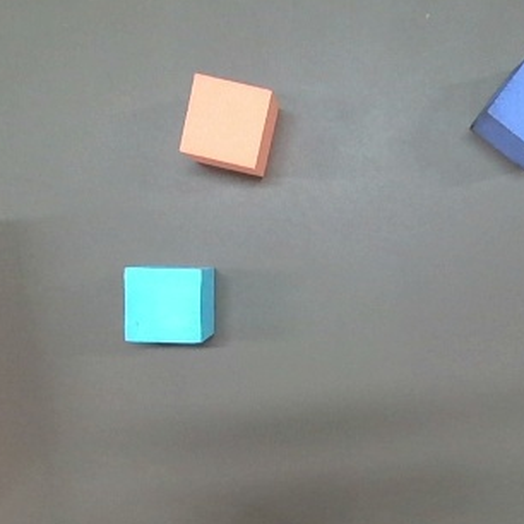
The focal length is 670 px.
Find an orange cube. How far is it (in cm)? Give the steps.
Position in the image: (230, 113)
Edge pixels: (187, 115), (272, 134)
Apparent size = √((272 - 187)² + (134 - 115)²) = 87 px
True size ≈ 6.6 cm
Distance from the camera = focal length × true size / apparent size = 670 × 6.6 / 87 = 50.8 cm
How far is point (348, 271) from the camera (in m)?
0.574
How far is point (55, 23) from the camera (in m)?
0.553
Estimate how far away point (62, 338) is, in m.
0.589
